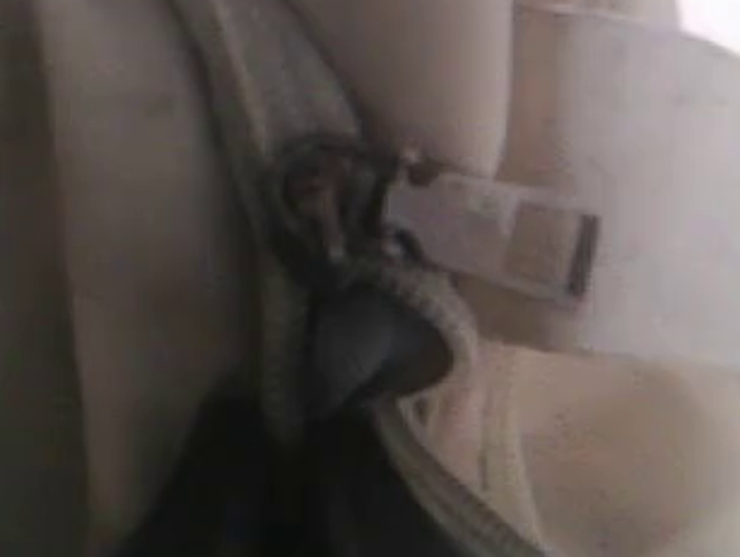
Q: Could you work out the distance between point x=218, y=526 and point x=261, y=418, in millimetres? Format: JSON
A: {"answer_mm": 22}
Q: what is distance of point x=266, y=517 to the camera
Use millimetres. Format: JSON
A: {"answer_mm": 100}
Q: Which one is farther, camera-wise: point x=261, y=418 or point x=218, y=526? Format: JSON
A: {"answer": "point x=261, y=418"}
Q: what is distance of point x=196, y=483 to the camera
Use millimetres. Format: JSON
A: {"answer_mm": 100}
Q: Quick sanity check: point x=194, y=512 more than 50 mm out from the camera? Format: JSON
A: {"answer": true}
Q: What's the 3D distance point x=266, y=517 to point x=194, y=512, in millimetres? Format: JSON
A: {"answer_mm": 7}
